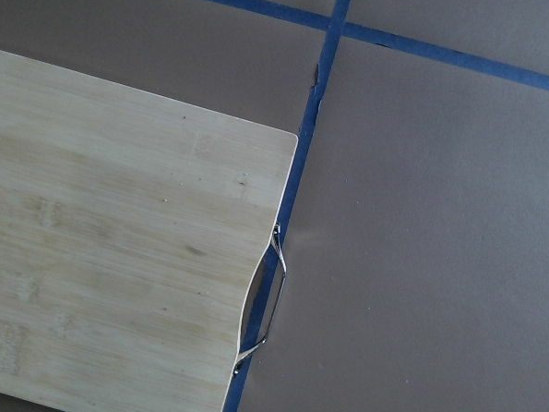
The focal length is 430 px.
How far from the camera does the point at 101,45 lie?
0.312 m

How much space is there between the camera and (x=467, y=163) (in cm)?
31.5

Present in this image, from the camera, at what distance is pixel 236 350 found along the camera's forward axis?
308mm

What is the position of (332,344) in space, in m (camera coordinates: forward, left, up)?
(0.320, -0.044, -0.104)

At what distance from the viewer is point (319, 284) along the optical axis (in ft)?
1.044

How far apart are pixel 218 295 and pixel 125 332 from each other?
7.2 centimetres

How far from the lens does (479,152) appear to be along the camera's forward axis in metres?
0.315

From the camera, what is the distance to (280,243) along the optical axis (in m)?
0.317

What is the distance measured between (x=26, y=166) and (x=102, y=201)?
0.197 feet

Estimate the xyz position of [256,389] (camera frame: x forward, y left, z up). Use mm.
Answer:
(320, 14, -138)

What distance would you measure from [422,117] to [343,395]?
0.705 feet

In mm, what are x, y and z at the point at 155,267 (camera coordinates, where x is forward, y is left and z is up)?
(304, 85, -44)

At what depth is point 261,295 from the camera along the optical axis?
1.042 feet

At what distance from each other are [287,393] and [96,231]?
7.31 inches

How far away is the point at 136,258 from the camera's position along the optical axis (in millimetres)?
304

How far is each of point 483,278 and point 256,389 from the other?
0.617 feet

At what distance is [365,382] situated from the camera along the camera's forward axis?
321 mm

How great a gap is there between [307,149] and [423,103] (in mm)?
91
